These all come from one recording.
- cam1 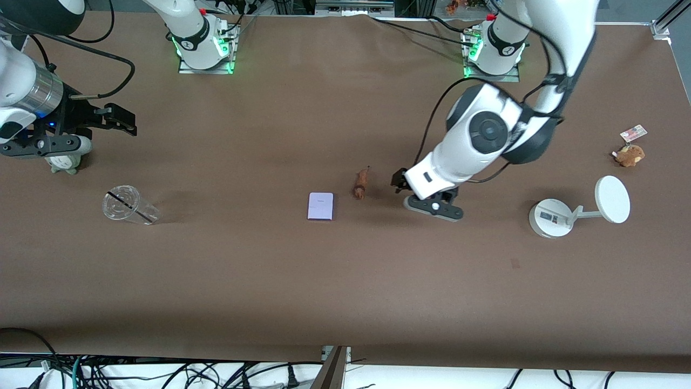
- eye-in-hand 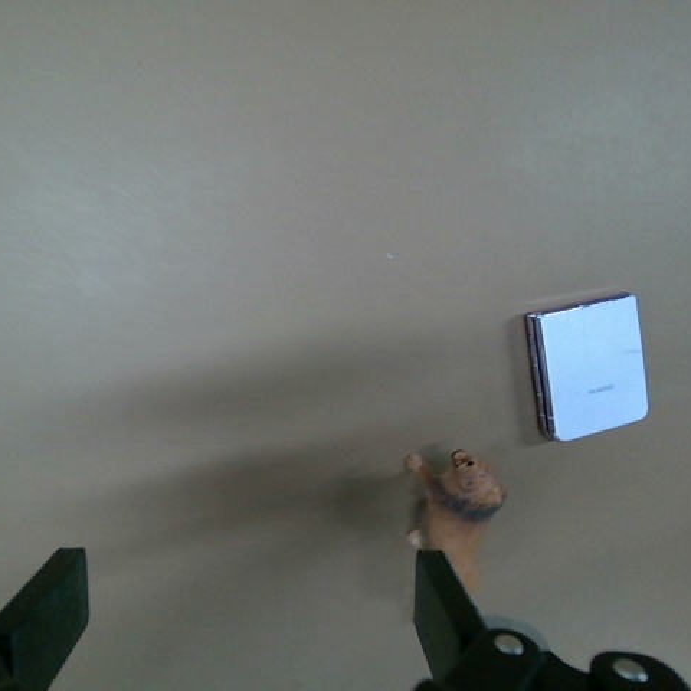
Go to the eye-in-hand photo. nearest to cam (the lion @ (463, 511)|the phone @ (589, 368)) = The lion
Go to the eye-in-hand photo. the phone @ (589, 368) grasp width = 7.5 centimeters
